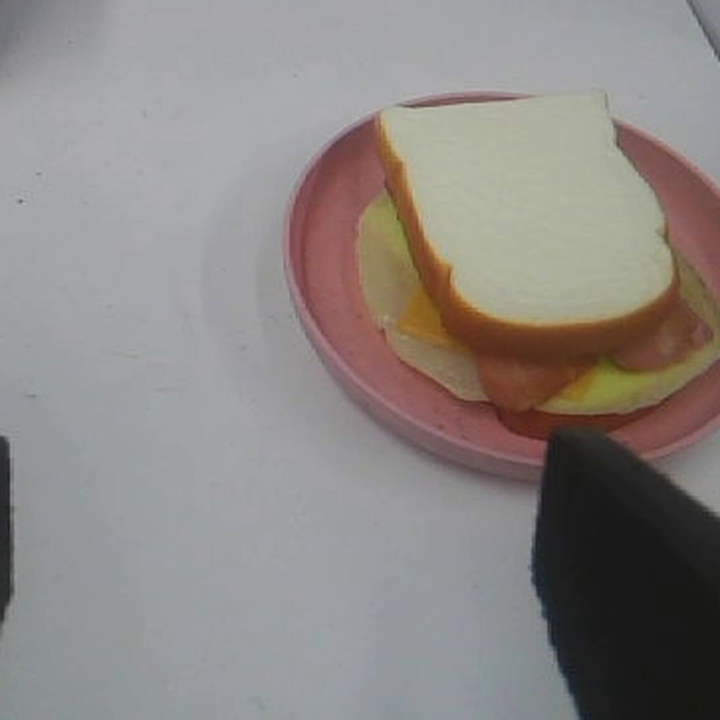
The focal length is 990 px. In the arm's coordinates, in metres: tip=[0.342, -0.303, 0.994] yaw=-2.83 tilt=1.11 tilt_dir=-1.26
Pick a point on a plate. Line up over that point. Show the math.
Plate: pixel (326, 316)
Spot straight below the gripper: below the image
Error right in the image ≈ 0.033 m
Error up in the image ≈ 0.210 m
Image right, in the arm's axes = (cos(yaw), sin(yaw)) = (cos(-2.83), sin(-2.83)) = (-0.952, -0.307)
Image up, in the arm's axes = (-sin(yaw), cos(yaw)) = (0.307, -0.952)
Move = error right × image right + error up × image up = 0.033 × (-0.952, -0.307) + 0.210 × (0.307, -0.952) = (0.033, -0.210) m
Target = tip + move = (0.342, -0.303) + (0.033, -0.210) = (0.375, -0.513) m
Distance to move = √(0.033² + (-0.210)²) = 0.213 m
Lined up before the move (within 0.02 m)? 0.213 ≥ 0.02, so no
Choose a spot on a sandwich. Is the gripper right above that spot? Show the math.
Sandwich: pixel (528, 215)
Spot straight below the gripper: below the image
Error right in the image ≈ 0.114 m
Error up in the image ≈ 0.230 m
Image right, in the arm's axes = (cos(yaw), sin(yaw)) = (cos(-2.83), sin(-2.83)) = (-0.952, -0.307)
Image up, in the arm's axes = (-sin(yaw), cos(yaw)) = (0.307, -0.952)
Move = error right × image right + error up × image up = 0.114 × (-0.952, -0.307) + 0.230 × (0.307, -0.952) = (-0.038, -0.254) m
Target = tip + move = (0.342, -0.303) + (-0.038, -0.254) = (0.304, -0.557) m
Distance to move = √((-0.038)² + (-0.254)²) = 0.257 m
Lined up (within 0.02 m)? 0.257 ≥ 0.02, so no
